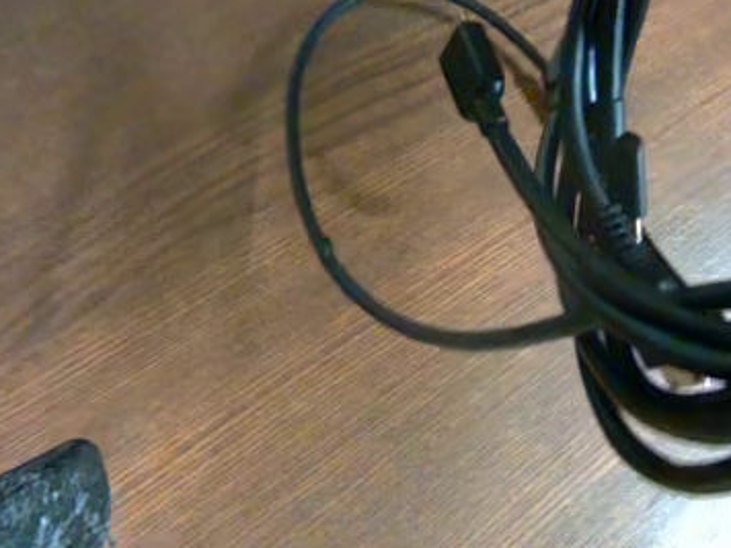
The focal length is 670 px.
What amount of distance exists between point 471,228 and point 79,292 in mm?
155

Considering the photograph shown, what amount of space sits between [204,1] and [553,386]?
0.736 feet

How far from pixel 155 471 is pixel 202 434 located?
0.064ft

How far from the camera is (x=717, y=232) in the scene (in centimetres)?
30.0

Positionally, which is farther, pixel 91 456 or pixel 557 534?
pixel 557 534

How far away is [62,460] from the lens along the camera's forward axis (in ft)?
0.291

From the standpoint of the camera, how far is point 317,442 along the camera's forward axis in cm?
25.5

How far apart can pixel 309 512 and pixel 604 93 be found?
18.7cm

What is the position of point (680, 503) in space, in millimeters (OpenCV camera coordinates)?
(130, 95, 266)

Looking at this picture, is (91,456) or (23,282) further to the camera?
(23,282)

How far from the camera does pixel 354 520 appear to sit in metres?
0.250

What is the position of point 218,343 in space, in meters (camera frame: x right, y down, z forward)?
(-0.054, 0.026, 0.260)

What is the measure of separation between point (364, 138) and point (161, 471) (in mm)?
152

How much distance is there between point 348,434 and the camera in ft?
0.845

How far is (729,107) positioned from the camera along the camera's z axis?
320 mm

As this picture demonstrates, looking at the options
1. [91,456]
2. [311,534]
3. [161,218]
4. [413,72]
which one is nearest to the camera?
[91,456]

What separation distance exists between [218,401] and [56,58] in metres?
0.154

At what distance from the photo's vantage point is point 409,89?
0.298 metres

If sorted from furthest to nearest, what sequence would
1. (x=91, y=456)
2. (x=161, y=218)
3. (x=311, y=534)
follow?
1. (x=161, y=218)
2. (x=311, y=534)
3. (x=91, y=456)

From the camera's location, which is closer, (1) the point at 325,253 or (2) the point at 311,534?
(2) the point at 311,534

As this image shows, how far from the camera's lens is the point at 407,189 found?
286mm

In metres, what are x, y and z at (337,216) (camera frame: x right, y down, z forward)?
(-0.011, -0.024, 0.279)

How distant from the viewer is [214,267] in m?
0.267
